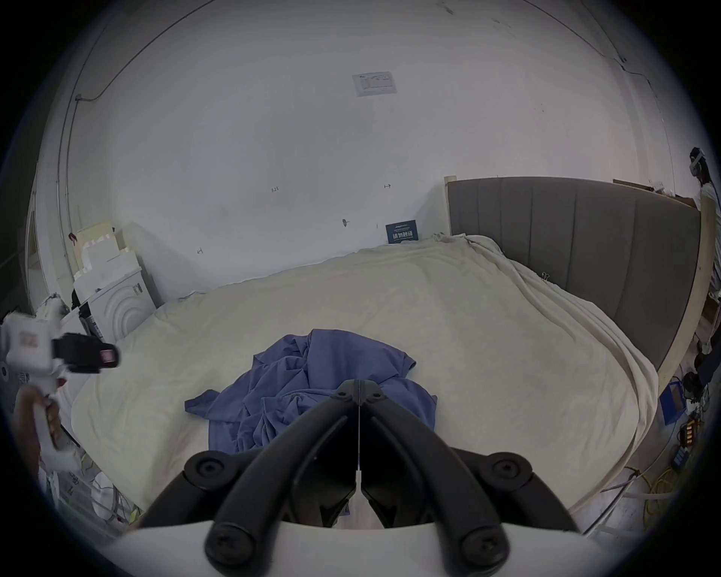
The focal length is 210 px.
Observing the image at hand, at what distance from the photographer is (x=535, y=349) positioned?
30.3cm

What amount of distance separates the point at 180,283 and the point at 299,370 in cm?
149.5

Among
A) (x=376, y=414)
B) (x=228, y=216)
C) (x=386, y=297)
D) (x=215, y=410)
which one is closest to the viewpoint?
(x=376, y=414)

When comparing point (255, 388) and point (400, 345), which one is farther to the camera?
point (400, 345)

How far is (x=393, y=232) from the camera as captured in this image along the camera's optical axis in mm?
1182

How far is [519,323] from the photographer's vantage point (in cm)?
37.1

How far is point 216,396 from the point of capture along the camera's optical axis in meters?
0.35

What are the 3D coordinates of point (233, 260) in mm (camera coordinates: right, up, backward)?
(-802, 180, -1178)

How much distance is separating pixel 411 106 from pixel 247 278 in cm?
142.7

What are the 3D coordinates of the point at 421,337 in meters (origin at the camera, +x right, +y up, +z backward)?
(0.127, -0.101, -0.425)

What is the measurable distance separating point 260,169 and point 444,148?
1.05 metres

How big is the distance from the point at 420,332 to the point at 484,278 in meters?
0.29

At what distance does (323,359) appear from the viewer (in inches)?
14.76

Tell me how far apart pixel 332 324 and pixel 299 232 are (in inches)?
31.04

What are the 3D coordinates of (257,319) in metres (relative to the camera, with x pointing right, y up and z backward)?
(-0.336, -0.101, -0.636)

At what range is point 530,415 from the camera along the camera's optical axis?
0.687 ft

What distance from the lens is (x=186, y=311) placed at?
0.86 metres

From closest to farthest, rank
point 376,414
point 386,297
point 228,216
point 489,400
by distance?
point 376,414 → point 489,400 → point 386,297 → point 228,216

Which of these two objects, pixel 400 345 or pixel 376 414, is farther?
pixel 400 345

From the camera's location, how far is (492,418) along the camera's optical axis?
0.23 m

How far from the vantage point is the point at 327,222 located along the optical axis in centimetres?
113.9

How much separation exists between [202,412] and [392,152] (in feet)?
4.31

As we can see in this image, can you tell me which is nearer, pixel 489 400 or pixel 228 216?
pixel 489 400
